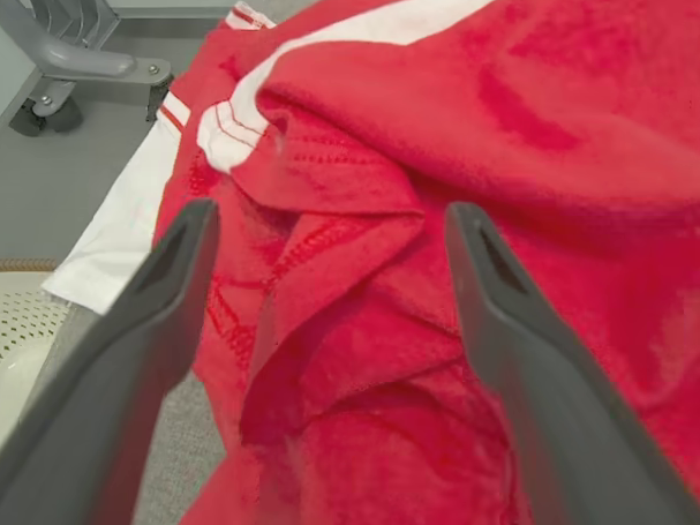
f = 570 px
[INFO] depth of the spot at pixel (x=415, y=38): 6.3 inches.
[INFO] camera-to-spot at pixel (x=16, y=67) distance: 28.8 inches.
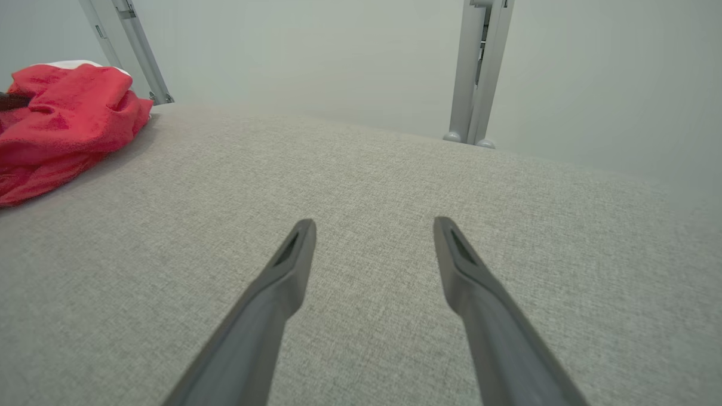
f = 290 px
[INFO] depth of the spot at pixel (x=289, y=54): 28.4 inches.
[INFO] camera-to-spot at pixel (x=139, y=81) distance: 38.4 inches.
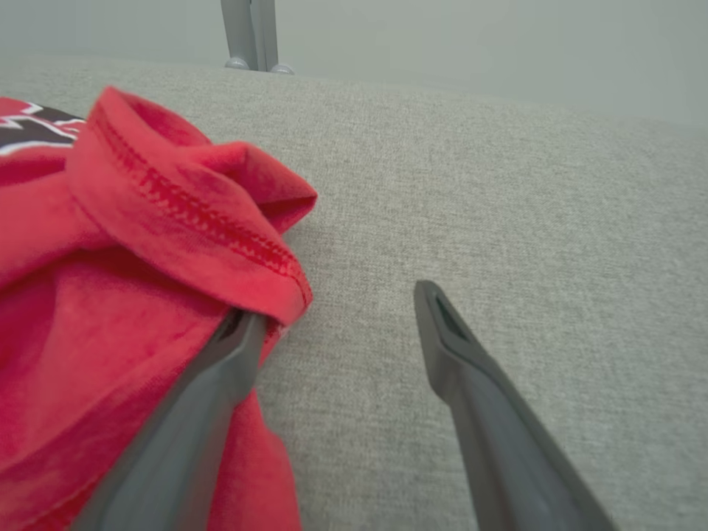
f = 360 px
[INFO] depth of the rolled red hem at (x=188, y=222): 3.2 inches.
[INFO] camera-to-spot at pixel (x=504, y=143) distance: 8.2 inches.
